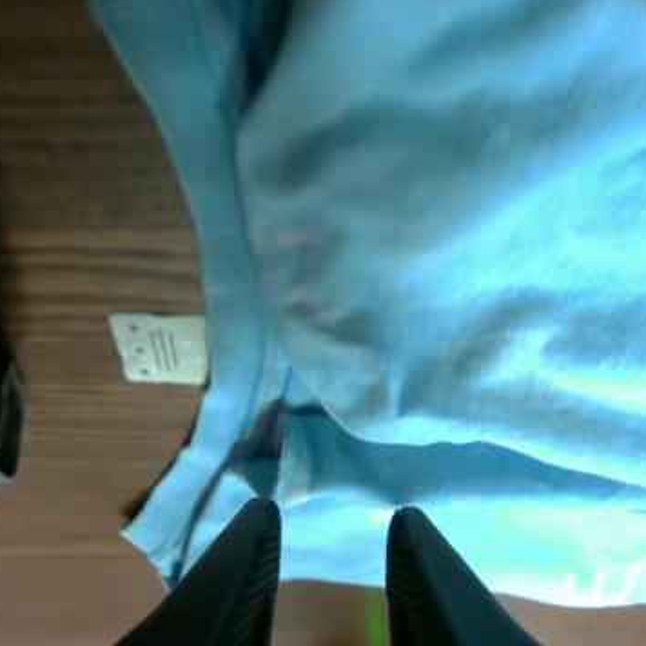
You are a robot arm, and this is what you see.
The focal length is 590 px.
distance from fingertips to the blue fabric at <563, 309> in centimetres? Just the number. 6.7
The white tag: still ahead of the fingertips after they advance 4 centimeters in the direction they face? Yes
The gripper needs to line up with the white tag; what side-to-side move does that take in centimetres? 4.7 to the left
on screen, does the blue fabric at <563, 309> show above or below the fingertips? Above
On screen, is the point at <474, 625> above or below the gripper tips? Below
